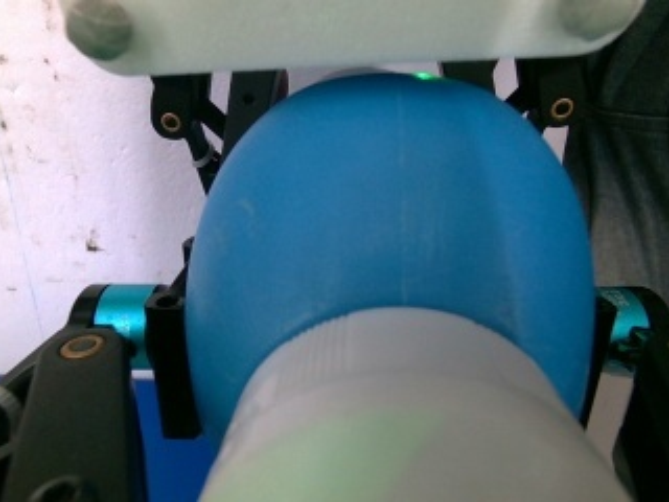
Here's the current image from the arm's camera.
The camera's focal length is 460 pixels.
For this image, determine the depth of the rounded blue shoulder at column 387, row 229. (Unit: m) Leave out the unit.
0.078
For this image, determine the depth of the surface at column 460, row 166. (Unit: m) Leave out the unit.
0.081
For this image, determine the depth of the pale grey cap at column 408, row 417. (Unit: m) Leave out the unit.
0.054
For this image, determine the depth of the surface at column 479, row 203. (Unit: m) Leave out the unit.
0.079
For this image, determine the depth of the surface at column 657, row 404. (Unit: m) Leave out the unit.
0.076
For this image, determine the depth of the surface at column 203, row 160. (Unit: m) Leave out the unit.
0.139
